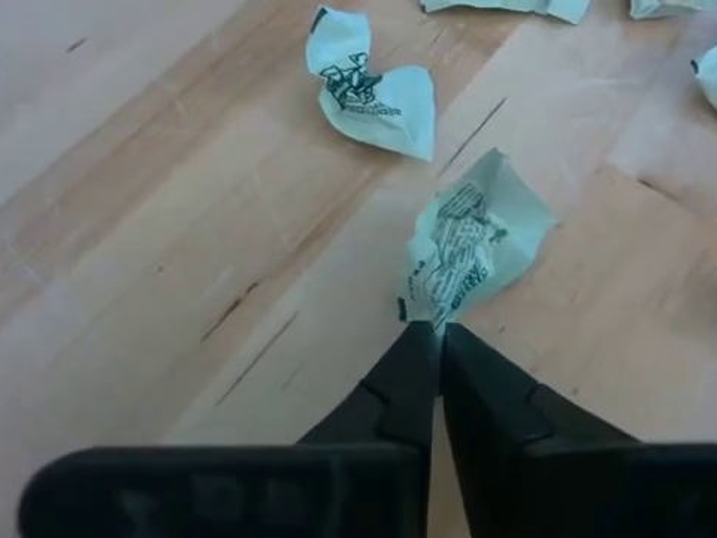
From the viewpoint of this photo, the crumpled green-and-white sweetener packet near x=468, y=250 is 11.1 cm away.
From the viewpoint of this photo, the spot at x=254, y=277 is 11.6 cm away.
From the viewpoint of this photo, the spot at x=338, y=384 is 10.6 cm away.
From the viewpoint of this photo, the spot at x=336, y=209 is 12.3 cm away.
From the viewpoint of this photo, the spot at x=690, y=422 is 10.3 cm away.
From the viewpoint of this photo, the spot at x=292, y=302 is 11.3 cm away.
